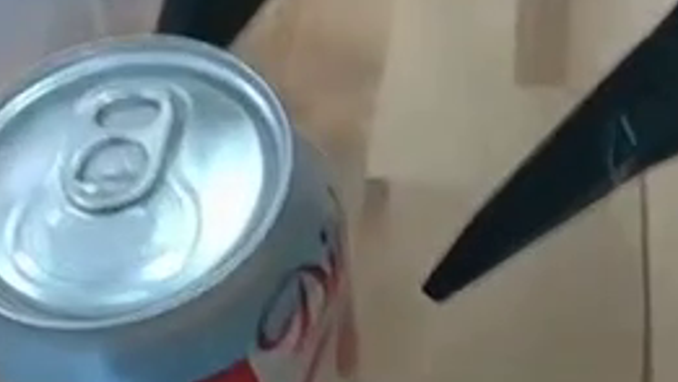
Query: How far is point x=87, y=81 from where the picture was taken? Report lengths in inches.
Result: 4.9 in
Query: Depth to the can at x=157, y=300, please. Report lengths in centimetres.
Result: 10.4 cm
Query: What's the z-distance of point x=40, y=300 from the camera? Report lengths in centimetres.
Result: 10.5 cm
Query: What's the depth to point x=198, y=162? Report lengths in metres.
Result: 0.115 m
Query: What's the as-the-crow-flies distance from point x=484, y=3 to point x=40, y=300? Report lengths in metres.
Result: 0.230 m
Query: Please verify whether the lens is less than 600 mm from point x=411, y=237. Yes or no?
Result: Yes
